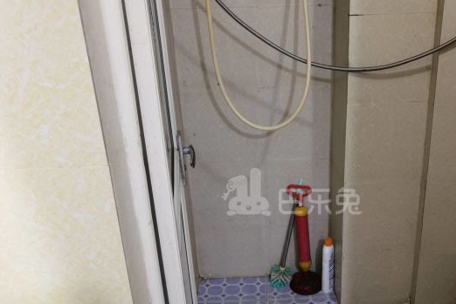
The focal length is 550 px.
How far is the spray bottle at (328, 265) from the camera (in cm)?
234.9
